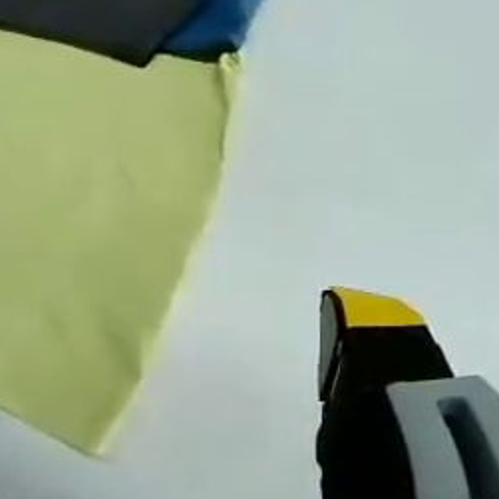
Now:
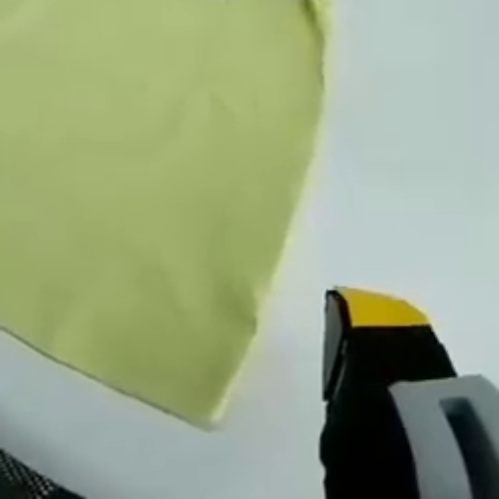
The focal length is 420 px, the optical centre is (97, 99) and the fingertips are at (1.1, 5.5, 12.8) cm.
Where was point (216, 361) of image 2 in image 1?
[104, 402]
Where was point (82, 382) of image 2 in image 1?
out of view
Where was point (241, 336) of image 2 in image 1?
[127, 382]
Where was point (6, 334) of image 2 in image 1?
out of view
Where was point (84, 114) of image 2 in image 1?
[7, 184]
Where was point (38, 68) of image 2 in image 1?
out of view
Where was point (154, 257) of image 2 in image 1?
[56, 310]
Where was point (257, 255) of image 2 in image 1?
[145, 311]
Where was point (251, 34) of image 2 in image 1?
[161, 106]
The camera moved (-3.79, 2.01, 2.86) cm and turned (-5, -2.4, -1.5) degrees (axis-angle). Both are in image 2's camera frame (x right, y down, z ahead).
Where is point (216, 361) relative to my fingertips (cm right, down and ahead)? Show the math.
Match in image 1: (104, 402)
Lens distortion: too large to triangulate
Depth ≈ 13.2 cm
Right of the camera ≈ 4.5 cm
Down from the camera ≈ 9.9 cm
Offset = (right, down, depth) - fingertips = (4.5, 9.9, 13.2) - (1.1, 5.5, 12.8) = (3.4, 4.4, 0.4) cm
Between the fingers? no
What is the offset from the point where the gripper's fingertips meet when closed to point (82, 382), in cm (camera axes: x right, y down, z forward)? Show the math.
Match in image 1: out of view, so can't triangulate
Depth ≈ 13.6 cm
Right of the camera ≈ -0.6 cm
Down from the camera ≈ 11.0 cm
Offset = (right, down, depth) - fingertips = (-0.6, 11.0, 13.6) - (1.1, 5.5, 12.8) = (-1.7, 5.5, 0.8) cm
Between the fingers? no
